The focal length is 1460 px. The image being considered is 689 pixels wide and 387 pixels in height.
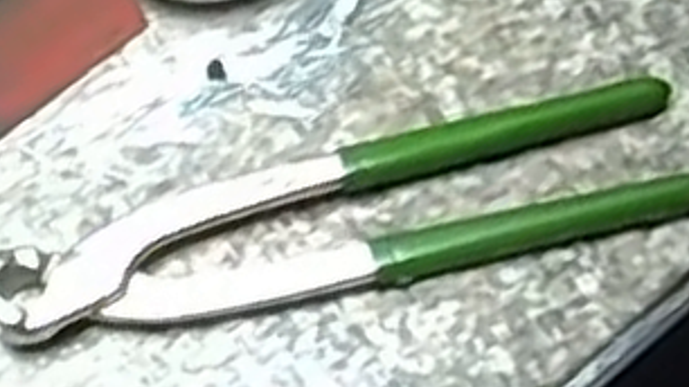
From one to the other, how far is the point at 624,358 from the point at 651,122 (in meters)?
0.073

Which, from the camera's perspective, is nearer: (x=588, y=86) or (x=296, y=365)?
(x=296, y=365)

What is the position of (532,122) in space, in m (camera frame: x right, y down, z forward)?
(0.055, -0.021, 0.430)

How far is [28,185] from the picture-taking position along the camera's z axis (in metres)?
0.422

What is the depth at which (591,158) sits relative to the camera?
0.433 m

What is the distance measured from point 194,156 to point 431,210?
0.070m

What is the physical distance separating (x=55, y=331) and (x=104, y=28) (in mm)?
96

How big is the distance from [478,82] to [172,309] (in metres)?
0.117

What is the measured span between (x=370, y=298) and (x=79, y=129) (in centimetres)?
10.1

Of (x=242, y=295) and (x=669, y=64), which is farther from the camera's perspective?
(x=669, y=64)

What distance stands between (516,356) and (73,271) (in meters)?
0.123

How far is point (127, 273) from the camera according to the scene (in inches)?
15.61

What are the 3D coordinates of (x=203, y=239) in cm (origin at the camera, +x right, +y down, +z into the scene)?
(-4.0, 1.3, 41.7)

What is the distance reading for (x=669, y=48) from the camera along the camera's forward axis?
44.9 cm

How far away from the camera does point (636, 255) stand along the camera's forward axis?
0.418 meters

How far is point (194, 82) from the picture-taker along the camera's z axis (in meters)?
0.436

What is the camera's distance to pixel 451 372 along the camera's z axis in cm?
40.0

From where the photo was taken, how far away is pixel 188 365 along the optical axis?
39.8cm

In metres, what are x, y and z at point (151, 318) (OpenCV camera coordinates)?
(-0.052, 0.034, 0.398)

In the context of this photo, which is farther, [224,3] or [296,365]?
[224,3]

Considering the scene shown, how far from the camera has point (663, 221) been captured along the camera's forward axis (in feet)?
1.375
